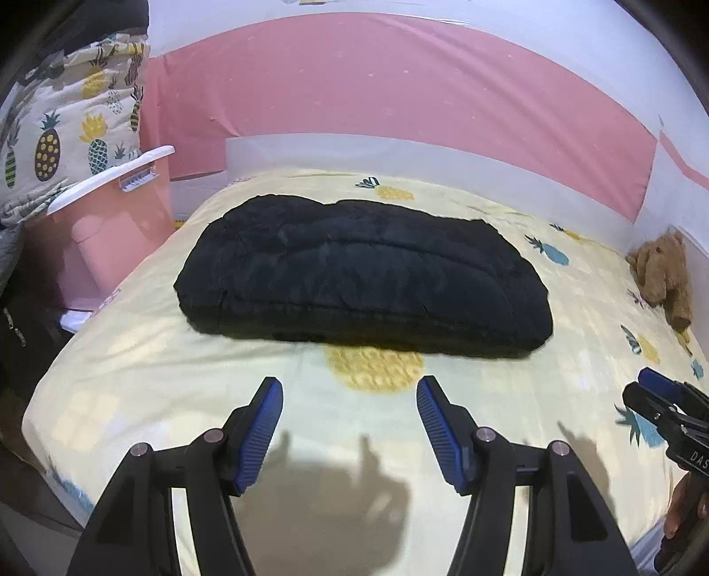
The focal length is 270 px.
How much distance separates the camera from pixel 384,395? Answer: The camera is 27.5cm from pixel 384,395.
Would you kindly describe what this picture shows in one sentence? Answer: A black gripper faces a folded, dark padded item lying on a bed with a pale yellow patterned sheet, with a pink bin on the left, a fuzzy brown item on the right, and part of another gripper held by a hand at the right edge.
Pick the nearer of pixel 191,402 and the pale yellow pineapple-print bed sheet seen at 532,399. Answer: Pixel 191,402 is the nearer one.
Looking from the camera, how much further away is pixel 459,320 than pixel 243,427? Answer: 20.2cm behind.
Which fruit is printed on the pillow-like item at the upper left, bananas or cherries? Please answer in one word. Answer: Pineapples
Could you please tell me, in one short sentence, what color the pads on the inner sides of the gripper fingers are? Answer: The pads on the gripper fingers are blue.
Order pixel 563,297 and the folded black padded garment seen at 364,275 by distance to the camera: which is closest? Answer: The folded black padded garment seen at 364,275.
